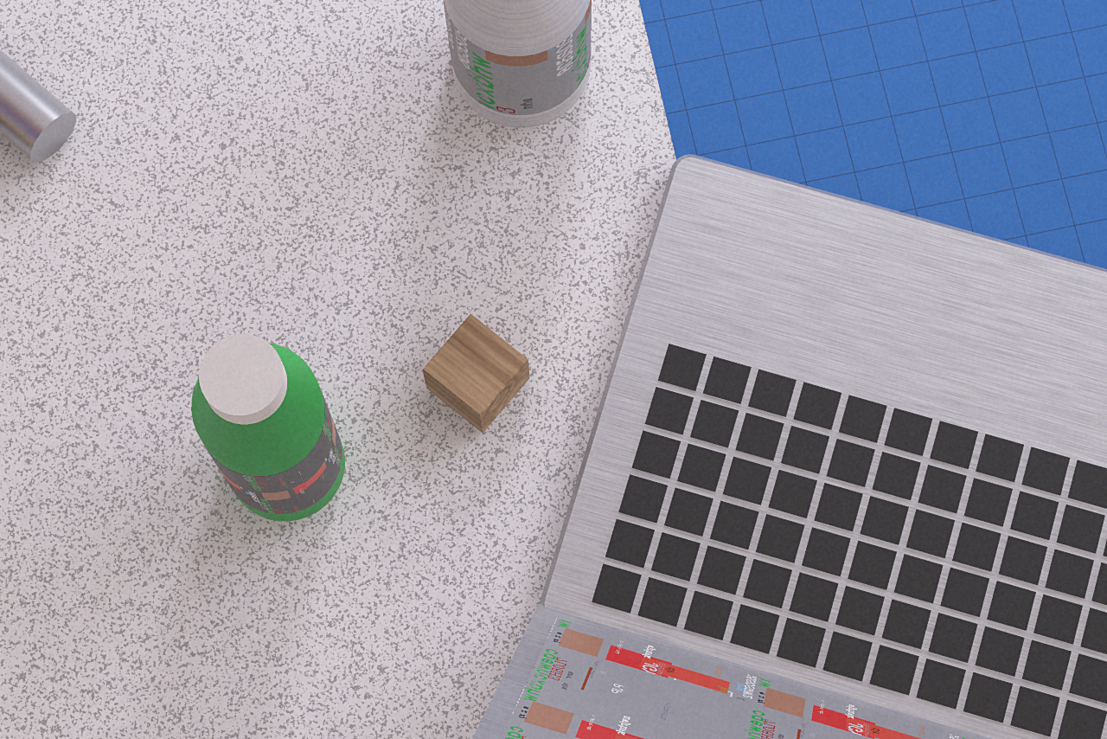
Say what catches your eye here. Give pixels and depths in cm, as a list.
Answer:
- bottle [267,427]: 91.2 cm

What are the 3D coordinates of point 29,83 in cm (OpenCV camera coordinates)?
(-21.8, -11.9, 105.1)

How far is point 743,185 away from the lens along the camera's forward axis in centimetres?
104.7

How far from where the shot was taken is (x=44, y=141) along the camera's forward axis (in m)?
1.050

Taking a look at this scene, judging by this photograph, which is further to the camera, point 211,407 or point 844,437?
point 844,437

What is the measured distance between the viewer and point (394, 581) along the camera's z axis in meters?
1.018

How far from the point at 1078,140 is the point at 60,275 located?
43.1 cm

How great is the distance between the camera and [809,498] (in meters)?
1.011

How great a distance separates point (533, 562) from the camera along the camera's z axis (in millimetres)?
1019

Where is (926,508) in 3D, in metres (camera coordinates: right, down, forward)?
(0.150, 0.056, 1.011)

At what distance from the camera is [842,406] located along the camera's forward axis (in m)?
1.022

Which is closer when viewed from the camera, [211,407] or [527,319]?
[211,407]

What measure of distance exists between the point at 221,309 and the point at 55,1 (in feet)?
0.519

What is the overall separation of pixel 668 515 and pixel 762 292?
0.332ft

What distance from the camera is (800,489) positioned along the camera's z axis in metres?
1.012

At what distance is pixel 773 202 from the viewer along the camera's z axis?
104.5cm

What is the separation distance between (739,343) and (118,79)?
0.289 meters

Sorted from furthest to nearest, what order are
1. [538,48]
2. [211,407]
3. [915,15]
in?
1. [915,15]
2. [538,48]
3. [211,407]
